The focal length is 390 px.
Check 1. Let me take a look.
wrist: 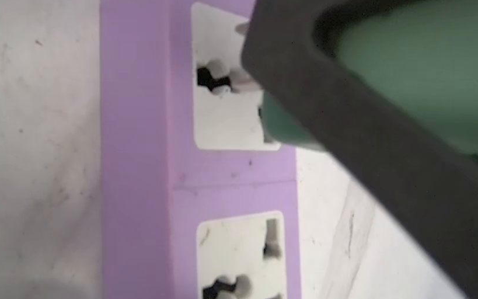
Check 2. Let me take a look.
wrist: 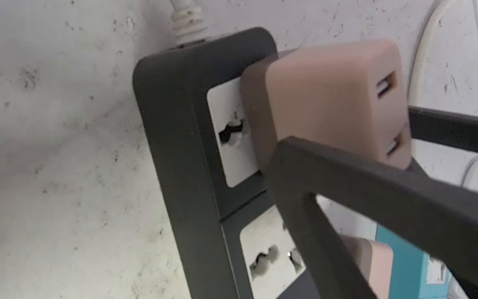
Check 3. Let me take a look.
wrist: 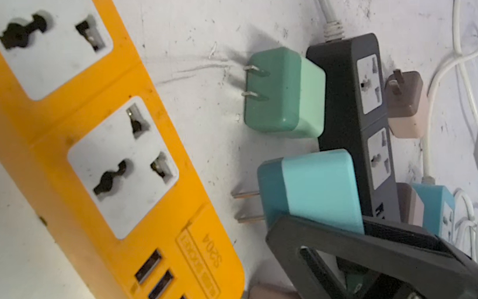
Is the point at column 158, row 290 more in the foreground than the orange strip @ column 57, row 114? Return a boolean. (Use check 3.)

false

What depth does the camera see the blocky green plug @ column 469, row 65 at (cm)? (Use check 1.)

The blocky green plug @ column 469, row 65 sits about 5.6 cm away.

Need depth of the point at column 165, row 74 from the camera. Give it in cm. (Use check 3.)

Somewhere near 18.1 cm.

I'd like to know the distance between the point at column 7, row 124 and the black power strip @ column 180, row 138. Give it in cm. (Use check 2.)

5.6 cm or so.

